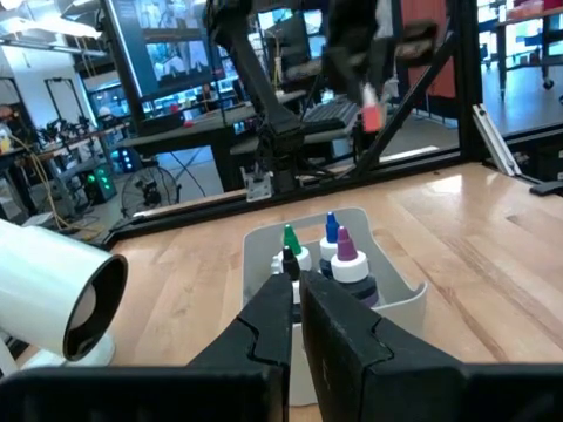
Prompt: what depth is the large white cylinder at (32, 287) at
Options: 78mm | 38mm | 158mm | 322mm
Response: 322mm

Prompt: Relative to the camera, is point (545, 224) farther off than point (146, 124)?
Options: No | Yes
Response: No

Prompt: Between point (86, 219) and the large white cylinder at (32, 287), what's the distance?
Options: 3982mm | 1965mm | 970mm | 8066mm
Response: 3982mm

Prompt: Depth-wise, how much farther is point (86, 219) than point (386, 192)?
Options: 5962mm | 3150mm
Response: 3150mm

